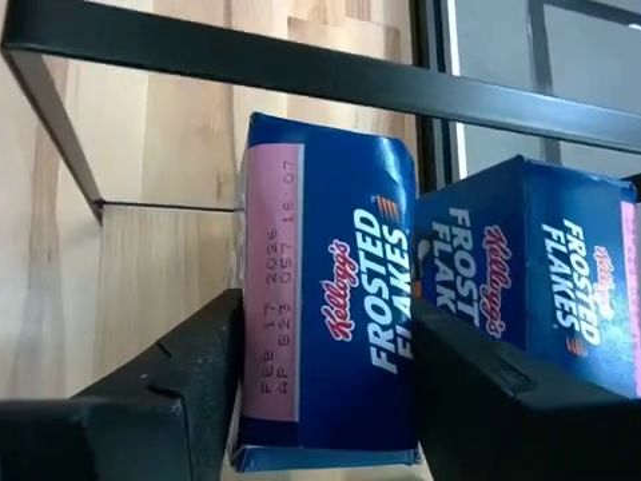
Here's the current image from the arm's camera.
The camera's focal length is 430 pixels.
> Point (440,28) or point (351,340), farther from camera?
(A) point (351,340) (B) point (440,28)
(B)
> Point (341,34) or point (578,116), farther from camera?
(A) point (578,116) (B) point (341,34)
(B)
> Point (578,361) or point (458,353), farther from camera?
(A) point (458,353) (B) point (578,361)
(B)
> Measure the straight-line distance from point (578,116) to point (578,361).
(A) 2.9 centimetres (B) 6.1 centimetres
(B)
